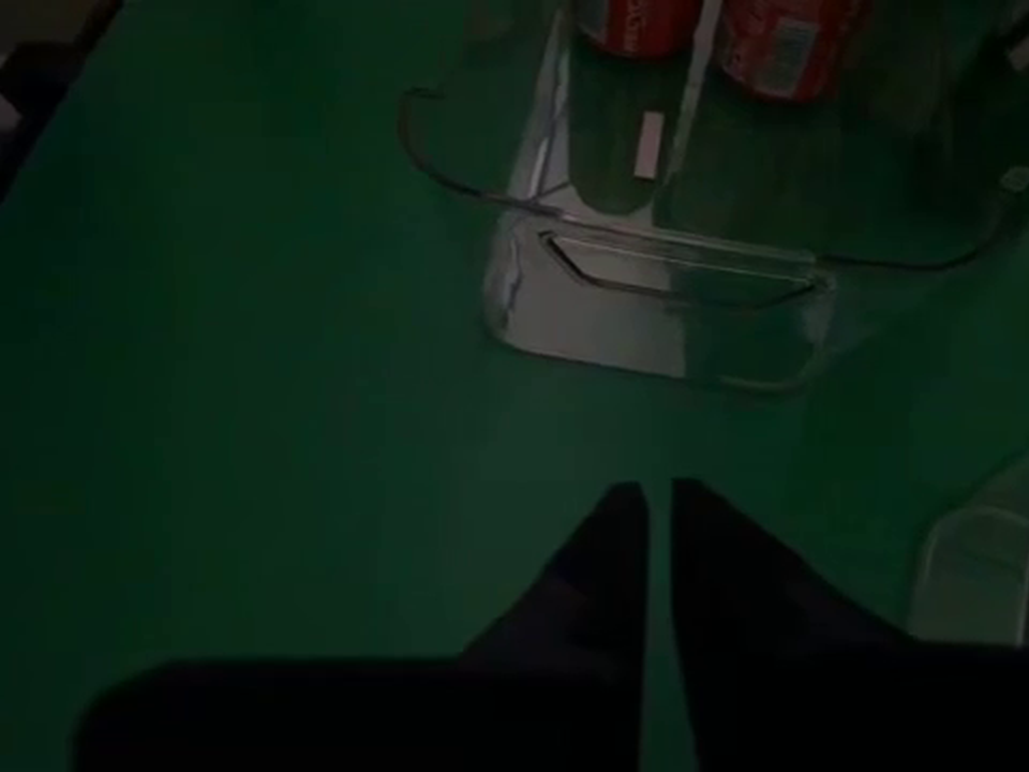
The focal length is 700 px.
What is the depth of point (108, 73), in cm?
34.1
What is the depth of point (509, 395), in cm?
28.2
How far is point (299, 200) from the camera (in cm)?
31.7
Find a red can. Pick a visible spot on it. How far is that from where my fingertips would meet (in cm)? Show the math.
Where the fingertips would meet: pixel (637, 511), depth ≈ 10.9 cm
Red can: pixel (783, 35), depth ≈ 29.7 cm
Ahead = object depth - fingertip depth = 29.7 - 10.9 = 18.8 cm
Right of the fingertips ≈ 8.1 cm
Down from the fingertips ≈ -17.1 cm
Distance = sqrt(ahead^2 + right^2 + down^2) = sqrt(18.8^2 + 8.1^2 + (-17.1)^2) = 26.7 cm
